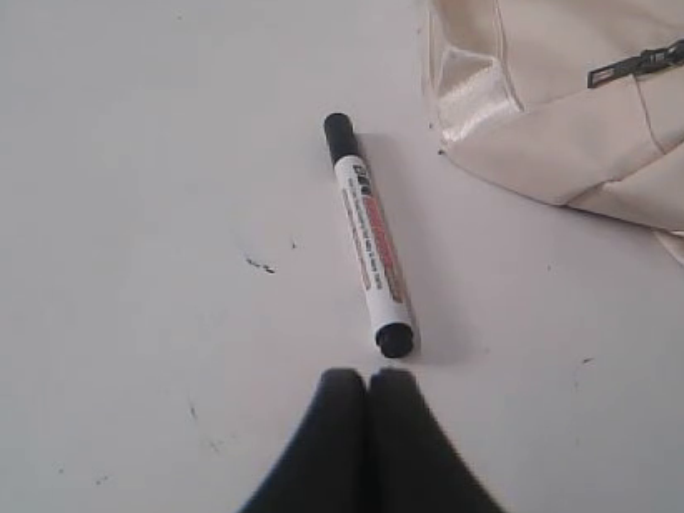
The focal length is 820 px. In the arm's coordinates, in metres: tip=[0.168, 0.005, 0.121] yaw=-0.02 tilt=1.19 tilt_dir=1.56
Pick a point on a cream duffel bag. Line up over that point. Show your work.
Cream duffel bag: at (624, 67)
Going straight down, the gripper lands: below the image
Gap right in the image ≈ 0.109 m
Gap up in the image ≈ 0.223 m
Image right, in the arm's axes = (cos(yaw), sin(yaw)) = (cos(-0.02), sin(-0.02)) = (1.000, -0.020)
Image up, in the arm's axes = (-sin(yaw), cos(yaw)) = (0.020, 1.000)
Move = gap right * image right + gap up * image up = 0.109 * (1.000, -0.020) + 0.223 * (0.020, 1.000) = (0.113, 0.221) m
New position = tip + move = (0.168, 0.005) + (0.113, 0.221) = (0.281, 0.226) m
Length of the move = sqrt(0.113^2 + 0.221^2) = 0.248 m
Lined up already (within 0.02 m)? 0.248 >= 0.02, so no
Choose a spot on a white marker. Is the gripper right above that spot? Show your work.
White marker: at (370, 255)
Going straight down, the gripper lands: below the image
Gap right in the image ≈ 0.004 m
Gap up in the image ≈ 0.164 m
Image right, in the arm's axes = (cos(yaw), sin(yaw)) = (cos(-0.02), sin(-0.02)) = (1.000, -0.020)
Image up, in the arm's axes = (-sin(yaw), cos(yaw)) = (0.020, 1.000)
Move = gap right * image right + gap up * image up = 0.004 * (1.000, -0.020) + 0.164 * (0.020, 1.000) = (0.007, 0.164) m
New position = tip + move = (0.168, 0.005) + (0.007, 0.164) = (0.175, 0.169) m
Length of the move = sqrt(0.007^2 + 0.164^2) = 0.164 m
Lined up (within 0.02 m)? 0.164 >= 0.02, so no
